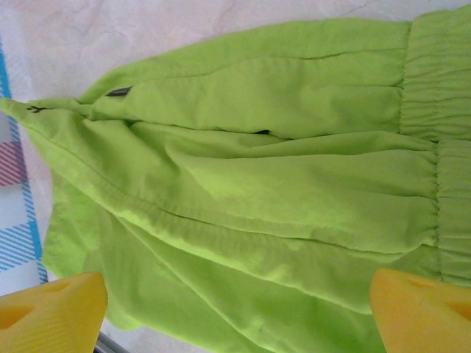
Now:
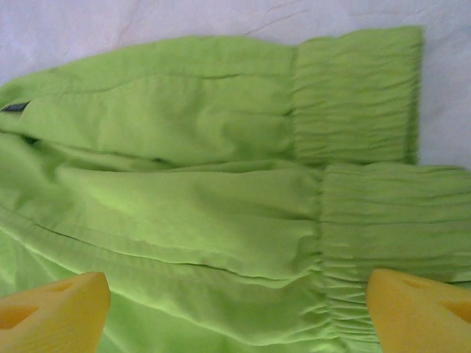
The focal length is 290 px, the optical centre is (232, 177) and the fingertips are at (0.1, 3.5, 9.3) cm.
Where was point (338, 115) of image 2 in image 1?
[453, 81]
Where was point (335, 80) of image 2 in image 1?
[452, 48]
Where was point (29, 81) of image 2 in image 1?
[130, 68]
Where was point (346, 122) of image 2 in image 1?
[462, 88]
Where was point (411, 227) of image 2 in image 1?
out of view
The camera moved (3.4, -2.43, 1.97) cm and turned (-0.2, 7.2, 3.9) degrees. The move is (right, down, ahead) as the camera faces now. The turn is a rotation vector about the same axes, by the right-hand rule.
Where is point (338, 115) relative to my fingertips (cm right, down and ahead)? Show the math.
Match in image 1: (453, 81)
Lens distortion: small
Corrected for the turn = (453, 81) rotated by (0.2, -7.2, -3.9) degrees = (394, 75)
Parallax in x = 394 - 338 = 56 px
Pixels from centre = 394 - 232 = 162 px
Depth = (focal length × move right - pixels from centre × move ahead) / parallax = (290 × 3.4 - 162 × 1.97) / 56 = (986 - 319.14) / 56 = 666.86 / 56 = 11.9 cm
Right of the camera = (x - centre x) × depth / focal length = (338 - 232) × 11.9 / 290 = 4.3 cm
Down from the camera = (y - centre y) × depth / focal length = (115 - 177) × 11.9 / 290 = -2.5 cm
From the fingertips = (right, down, depth) - fingertips = (4.3, -2.5, 11.9) - (0.1, 3.5, 9.3) = (4.2, -6.0, 2.6) cm
Between the fingers? no
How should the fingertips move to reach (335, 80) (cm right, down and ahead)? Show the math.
Match in image 1: (452, 48)
Lens distortion: small
Corrected for the turn = (452, 48) rotated by (0.2, -7.2, -3.9) degrees = (391, 45)
Parallax in x = 391 - 335 = 56 px
Pixels from centre = 391 - 232 = 159 px
Depth = (focal length × move right - pixels from centre × move ahead) / parallax = (290 × 3.4 - 159 × 1.97) / 56 = (986 - 313.23) / 56 = 672.77 / 56 = 12.0 cm
Right of the camera = (x - centre x) × depth / focal length = (335 - 232) × 12.0 / 290 = 4.3 cm
Down from the camera = (y - centre y) × depth / focal length = (80 - 177) × 12.0 / 290 = -4.0 cm
From the fingertips = (right, down, depth) - fingertips = (4.3, -4.0, 12.0) - (0.1, 3.5, 9.3) = (4.2, -7.5, 2.7) cm
Between the fingers? no
